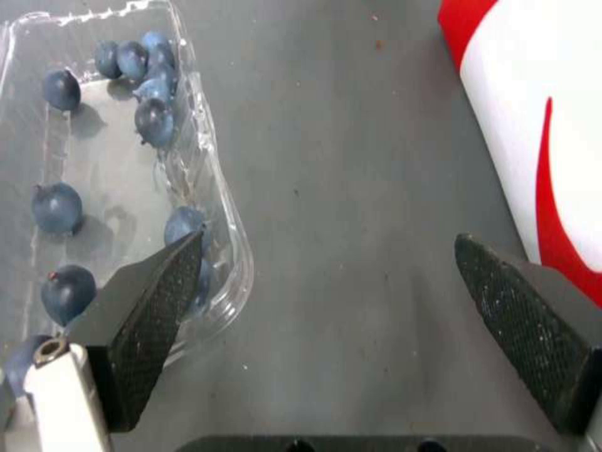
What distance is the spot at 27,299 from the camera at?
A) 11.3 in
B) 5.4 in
B
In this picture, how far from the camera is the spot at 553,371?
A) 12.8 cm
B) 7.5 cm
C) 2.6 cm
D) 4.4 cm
B
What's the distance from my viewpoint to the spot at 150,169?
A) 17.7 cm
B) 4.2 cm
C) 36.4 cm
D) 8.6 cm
A
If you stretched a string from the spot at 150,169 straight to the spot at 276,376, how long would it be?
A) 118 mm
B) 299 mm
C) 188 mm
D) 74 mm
A
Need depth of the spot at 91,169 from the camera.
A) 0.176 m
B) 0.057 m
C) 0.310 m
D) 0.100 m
A
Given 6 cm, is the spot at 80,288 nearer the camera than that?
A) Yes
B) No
B
